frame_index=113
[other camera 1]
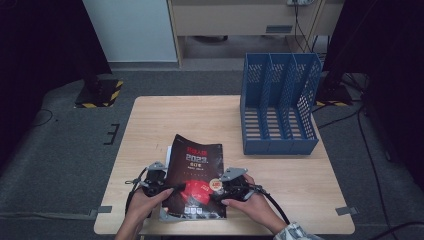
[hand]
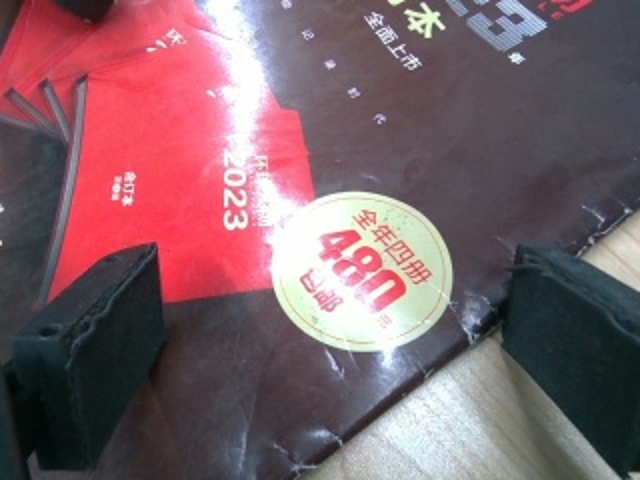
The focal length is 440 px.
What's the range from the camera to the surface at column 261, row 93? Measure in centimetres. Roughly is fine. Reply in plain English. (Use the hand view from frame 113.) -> The estimated depth of the surface at column 261, row 93 from the camera is 14 centimetres.
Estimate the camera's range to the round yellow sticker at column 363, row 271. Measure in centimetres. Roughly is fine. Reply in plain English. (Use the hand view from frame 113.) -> Along the camera's viewing axis, the round yellow sticker at column 363, row 271 is 11 centimetres out.
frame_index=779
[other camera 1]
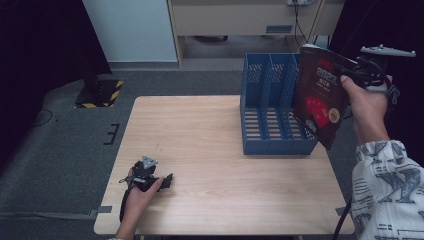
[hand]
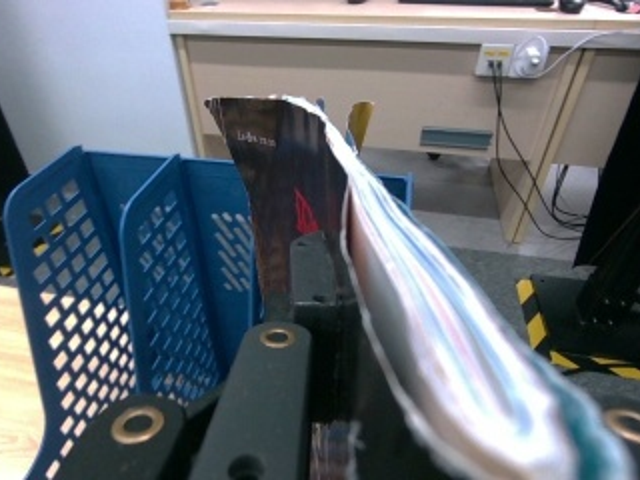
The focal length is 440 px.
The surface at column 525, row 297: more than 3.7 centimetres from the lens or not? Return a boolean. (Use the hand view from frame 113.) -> true
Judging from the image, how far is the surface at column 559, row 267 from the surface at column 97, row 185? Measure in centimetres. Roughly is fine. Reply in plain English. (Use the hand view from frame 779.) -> The distance of the surface at column 559, row 267 from the surface at column 97, row 185 is about 153 centimetres.
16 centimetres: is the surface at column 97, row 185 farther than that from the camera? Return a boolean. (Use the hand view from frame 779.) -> true
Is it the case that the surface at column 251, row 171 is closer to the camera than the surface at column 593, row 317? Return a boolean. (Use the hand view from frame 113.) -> false
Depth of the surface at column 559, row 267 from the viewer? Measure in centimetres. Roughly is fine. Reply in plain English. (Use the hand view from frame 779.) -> The surface at column 559, row 267 lies at roughly 151 centimetres from the camera.
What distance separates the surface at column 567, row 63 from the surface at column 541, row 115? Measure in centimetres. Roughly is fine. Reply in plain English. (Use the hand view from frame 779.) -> The real-world distance between the surface at column 567, row 63 and the surface at column 541, row 115 is approximately 15 centimetres.
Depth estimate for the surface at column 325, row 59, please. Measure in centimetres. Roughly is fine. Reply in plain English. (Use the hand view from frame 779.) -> The surface at column 325, row 59 appears at a camera distance of 130 centimetres.
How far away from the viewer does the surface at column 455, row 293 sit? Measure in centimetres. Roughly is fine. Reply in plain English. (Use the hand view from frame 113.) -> In camera coordinates, the surface at column 455, row 293 has a depth of 10 centimetres.
